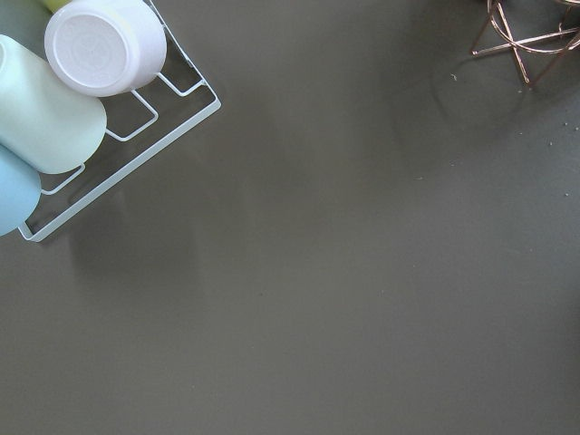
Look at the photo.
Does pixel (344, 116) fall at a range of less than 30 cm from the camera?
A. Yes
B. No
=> B.
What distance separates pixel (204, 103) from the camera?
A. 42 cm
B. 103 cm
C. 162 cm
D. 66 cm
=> A.
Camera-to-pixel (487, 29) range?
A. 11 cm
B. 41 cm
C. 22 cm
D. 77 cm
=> B.
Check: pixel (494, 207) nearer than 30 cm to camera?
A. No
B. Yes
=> A.
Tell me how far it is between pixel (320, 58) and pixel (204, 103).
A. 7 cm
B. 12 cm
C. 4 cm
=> B.
